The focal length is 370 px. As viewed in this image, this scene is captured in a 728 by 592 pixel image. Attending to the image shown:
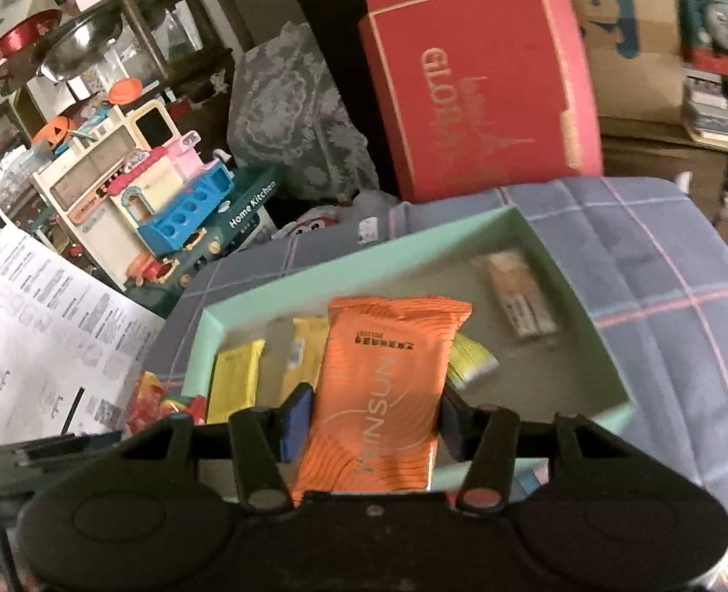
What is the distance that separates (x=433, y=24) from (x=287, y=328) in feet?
1.59

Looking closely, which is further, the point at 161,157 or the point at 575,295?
the point at 161,157

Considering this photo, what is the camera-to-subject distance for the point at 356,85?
71.7cm

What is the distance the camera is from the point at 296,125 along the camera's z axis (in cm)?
89.5

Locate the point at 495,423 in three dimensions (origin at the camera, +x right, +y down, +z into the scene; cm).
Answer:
(3.2, 3.1, 8.2)

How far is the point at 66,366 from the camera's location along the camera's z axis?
0.47m

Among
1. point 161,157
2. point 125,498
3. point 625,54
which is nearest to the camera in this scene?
point 125,498

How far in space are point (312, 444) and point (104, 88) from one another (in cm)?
123.3

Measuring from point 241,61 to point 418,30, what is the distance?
0.85 m

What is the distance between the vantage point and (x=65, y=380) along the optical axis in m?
0.46

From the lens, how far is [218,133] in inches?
42.66

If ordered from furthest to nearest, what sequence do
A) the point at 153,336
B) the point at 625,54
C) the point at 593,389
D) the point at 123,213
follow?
the point at 123,213 → the point at 153,336 → the point at 625,54 → the point at 593,389

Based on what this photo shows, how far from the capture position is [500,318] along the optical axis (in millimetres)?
326

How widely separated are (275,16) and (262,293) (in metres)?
1.09

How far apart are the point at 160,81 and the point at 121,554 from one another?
1.27 m

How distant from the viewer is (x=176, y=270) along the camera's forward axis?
2.483ft

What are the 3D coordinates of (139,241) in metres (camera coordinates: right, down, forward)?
(-0.623, -0.152, 0.865)

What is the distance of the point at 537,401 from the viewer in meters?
0.26

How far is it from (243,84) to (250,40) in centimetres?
24.8

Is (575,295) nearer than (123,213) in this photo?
Yes

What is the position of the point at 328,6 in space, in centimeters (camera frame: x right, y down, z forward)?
(-7.7, -59.3, 57.0)

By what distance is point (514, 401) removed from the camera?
0.881 feet

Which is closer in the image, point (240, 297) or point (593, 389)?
point (593, 389)
